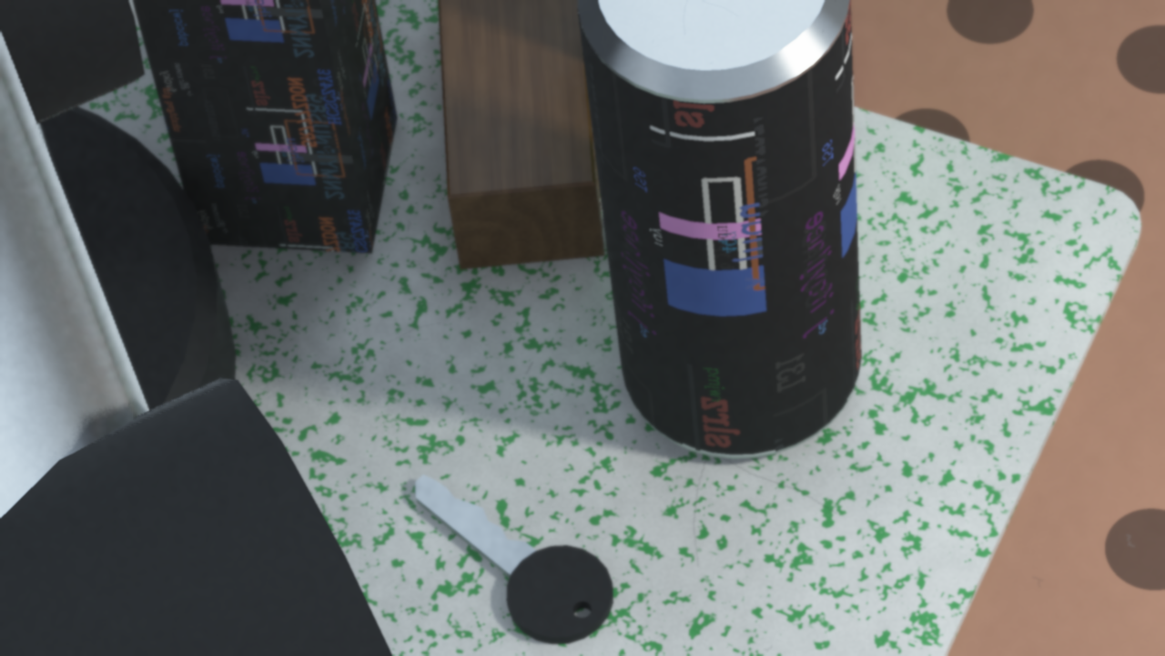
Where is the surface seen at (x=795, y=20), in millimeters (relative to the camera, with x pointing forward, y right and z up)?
(736, 41, 59)

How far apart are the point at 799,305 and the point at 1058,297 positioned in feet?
0.289

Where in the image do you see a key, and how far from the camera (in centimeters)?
[531, 572], 82.4 centimeters

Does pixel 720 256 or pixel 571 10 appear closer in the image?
pixel 720 256

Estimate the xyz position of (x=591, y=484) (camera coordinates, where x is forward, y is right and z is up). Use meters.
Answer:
(0.839, 0.002, -0.034)

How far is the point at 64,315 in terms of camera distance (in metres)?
0.607

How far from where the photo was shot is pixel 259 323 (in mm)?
871

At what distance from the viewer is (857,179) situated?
0.881m

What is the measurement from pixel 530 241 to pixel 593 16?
131 millimetres

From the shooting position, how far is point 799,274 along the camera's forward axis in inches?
30.94

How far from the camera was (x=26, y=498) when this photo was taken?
580mm

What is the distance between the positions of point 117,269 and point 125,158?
1.20 inches

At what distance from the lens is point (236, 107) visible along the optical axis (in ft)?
2.752

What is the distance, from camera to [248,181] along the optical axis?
861 millimetres

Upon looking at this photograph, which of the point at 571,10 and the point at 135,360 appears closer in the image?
the point at 135,360

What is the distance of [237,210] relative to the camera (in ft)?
2.856

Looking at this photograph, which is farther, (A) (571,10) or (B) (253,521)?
(A) (571,10)

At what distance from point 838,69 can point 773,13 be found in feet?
0.063
